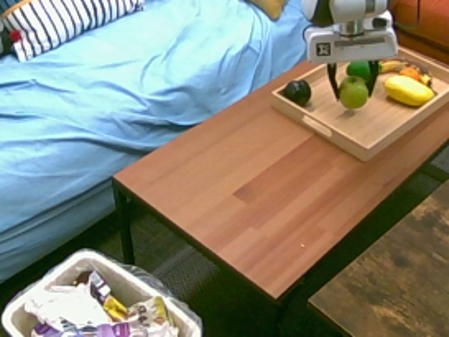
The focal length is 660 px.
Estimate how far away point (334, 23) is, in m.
1.285
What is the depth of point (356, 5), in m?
1.271
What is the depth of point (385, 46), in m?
1.437
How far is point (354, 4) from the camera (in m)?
1.269
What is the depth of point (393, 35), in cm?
141.8
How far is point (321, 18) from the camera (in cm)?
127.1
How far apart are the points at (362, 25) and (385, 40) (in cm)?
7.2
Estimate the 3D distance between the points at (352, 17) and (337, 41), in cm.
15.9
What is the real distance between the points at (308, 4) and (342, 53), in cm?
20.9
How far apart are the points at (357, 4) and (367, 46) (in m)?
0.190
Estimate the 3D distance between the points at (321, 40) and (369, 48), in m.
0.107
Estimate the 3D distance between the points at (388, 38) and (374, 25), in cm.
5.2
